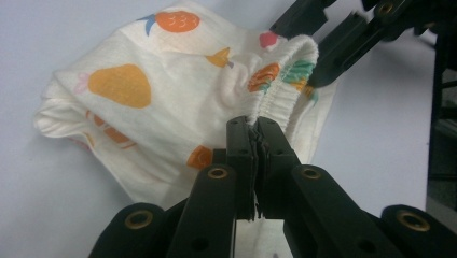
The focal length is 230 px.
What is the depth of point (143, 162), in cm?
9.9
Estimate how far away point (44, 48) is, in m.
0.15
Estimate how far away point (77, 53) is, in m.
0.16
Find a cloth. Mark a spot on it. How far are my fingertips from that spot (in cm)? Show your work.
Where the fingertips would meet: at (248, 144), depth ≈ 11.4 cm
Cloth: at (134, 97), depth ≈ 9.8 cm
Forward = object depth - fingertip depth = 9.8 - 11.4 = -1.6 cm
Right of the fingertips ≈ -4.9 cm
Down from the fingertips ≈ -2.1 cm
Distance = sqrt(forward^2 + right^2 + down^2) = sqrt((-1.6)^2 + (-4.9)^2 + (-2.1)^2) = 5.6 cm
